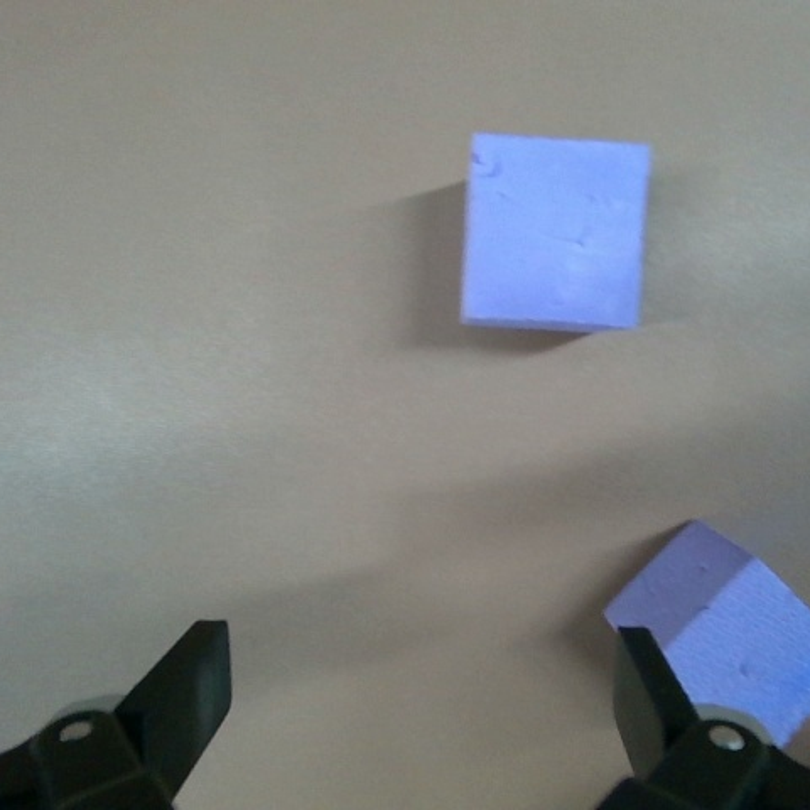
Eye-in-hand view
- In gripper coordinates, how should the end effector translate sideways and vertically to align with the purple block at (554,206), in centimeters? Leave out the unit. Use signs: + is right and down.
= (4, -13)
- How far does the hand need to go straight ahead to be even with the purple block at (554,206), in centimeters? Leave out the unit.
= 7
